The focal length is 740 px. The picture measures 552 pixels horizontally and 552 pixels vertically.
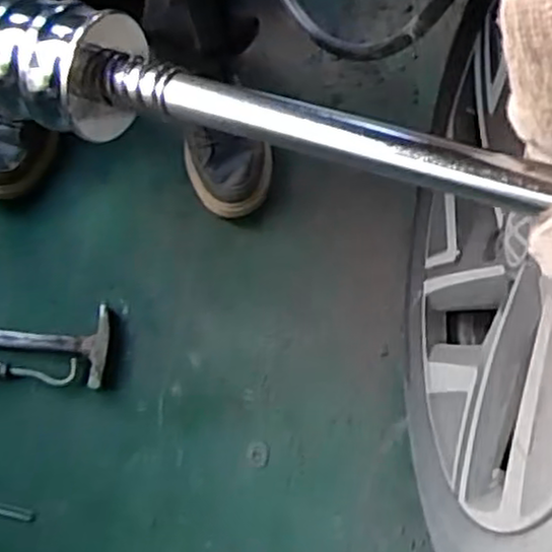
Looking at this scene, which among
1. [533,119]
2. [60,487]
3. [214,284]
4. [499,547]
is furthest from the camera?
[214,284]

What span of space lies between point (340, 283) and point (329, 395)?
0.137m

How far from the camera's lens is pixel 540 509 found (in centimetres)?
47.4

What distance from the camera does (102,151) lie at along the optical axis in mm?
927

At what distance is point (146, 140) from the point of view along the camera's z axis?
94.0 centimetres

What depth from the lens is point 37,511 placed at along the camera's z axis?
80.9 centimetres

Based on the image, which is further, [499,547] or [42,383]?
[42,383]

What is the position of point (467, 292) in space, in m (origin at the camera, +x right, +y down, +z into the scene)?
(0.177, 0.015, 0.695)

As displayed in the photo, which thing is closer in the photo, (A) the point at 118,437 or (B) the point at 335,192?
(A) the point at 118,437

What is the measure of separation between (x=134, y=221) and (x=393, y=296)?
1.100 feet

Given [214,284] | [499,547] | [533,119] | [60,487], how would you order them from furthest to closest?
1. [214,284]
2. [60,487]
3. [499,547]
4. [533,119]

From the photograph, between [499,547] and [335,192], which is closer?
[499,547]

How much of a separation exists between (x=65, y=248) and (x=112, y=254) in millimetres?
57

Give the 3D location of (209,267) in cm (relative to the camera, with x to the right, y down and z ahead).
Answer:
(-8.3, -1.1, 91.5)

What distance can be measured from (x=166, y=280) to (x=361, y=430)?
0.297m

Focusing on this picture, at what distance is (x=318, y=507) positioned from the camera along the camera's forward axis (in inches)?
33.30

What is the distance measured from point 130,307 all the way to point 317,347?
0.762ft

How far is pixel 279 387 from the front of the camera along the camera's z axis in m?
0.877

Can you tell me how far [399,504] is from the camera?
854mm

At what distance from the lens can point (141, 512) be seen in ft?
2.688

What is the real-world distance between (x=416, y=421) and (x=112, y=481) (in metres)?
0.346

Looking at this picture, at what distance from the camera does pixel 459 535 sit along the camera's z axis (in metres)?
0.616

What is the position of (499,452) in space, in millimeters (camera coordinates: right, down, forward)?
(174, 137, 585)
